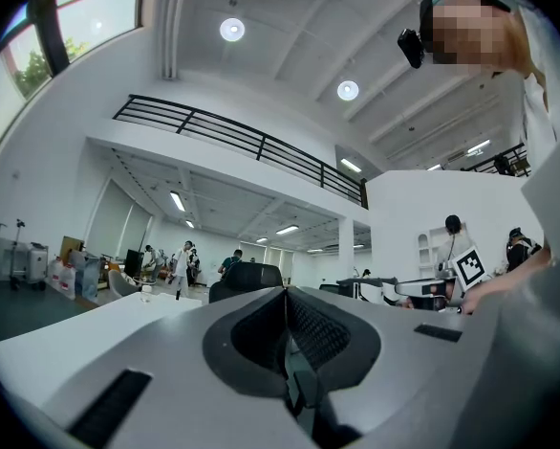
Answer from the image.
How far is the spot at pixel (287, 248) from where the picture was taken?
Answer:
~563.0 centimetres
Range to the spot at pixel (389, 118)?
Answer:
~354.7 centimetres
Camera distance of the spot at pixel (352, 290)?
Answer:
~192.1 centimetres
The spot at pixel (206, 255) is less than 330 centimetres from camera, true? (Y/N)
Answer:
N
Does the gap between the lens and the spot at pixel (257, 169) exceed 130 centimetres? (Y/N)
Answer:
Y
